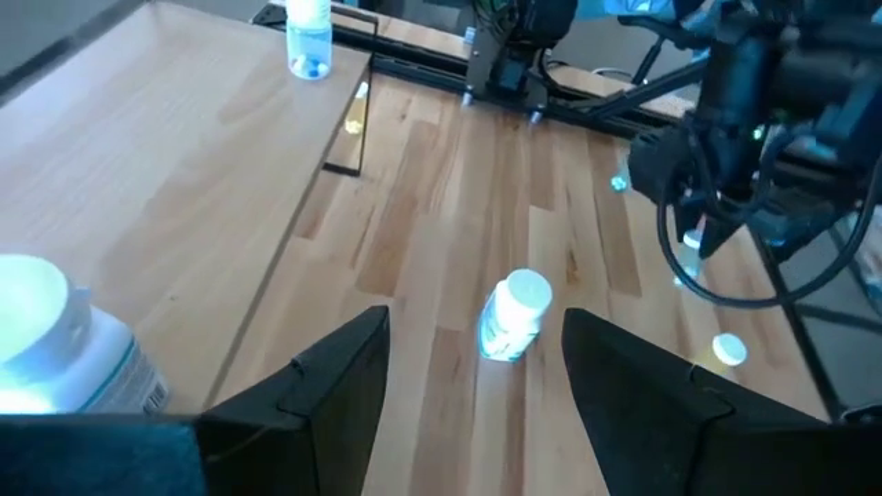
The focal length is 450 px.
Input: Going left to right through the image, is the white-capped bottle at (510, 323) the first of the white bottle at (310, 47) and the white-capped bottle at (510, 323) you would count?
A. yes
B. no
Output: B.
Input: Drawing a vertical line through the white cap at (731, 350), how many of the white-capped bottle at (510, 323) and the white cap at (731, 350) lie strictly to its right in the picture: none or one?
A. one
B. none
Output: B.
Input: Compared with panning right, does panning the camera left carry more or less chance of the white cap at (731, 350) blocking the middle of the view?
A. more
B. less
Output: B.
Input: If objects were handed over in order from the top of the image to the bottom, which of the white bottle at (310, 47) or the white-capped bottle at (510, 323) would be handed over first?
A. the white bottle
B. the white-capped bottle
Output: A.
